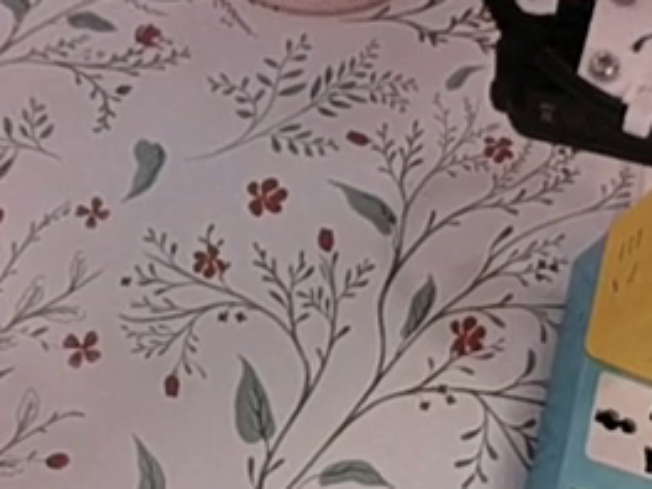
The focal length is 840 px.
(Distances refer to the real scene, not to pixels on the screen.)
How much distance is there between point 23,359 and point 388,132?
0.175 metres

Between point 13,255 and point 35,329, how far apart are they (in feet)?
0.103

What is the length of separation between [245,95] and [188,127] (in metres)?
0.029

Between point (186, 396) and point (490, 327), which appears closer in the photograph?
point (186, 396)

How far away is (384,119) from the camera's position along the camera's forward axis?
35.8 cm

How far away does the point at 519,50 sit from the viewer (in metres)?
0.194

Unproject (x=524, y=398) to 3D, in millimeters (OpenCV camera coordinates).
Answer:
(78, 59, 318)

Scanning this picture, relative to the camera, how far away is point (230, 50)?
1.181 ft

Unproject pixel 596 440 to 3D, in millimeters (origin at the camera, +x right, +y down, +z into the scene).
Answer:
(97, 69, 283)

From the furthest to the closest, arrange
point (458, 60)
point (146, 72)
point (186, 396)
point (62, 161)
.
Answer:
point (458, 60)
point (146, 72)
point (62, 161)
point (186, 396)

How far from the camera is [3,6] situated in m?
0.352

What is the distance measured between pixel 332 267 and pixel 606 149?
0.475 feet

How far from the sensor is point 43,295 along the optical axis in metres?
0.303

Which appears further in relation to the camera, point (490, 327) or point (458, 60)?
point (458, 60)

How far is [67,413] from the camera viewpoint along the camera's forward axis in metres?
0.288

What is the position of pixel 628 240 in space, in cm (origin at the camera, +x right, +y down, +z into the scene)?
(10.8, -0.3, 28.9)

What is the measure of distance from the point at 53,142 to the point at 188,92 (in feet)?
0.197

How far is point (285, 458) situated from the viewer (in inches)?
11.58

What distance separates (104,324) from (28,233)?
49 millimetres

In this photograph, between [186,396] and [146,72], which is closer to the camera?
[186,396]

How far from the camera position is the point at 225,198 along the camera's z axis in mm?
331

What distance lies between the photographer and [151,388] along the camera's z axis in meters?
0.296

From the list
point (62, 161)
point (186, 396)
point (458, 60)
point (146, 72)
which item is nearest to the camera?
point (186, 396)
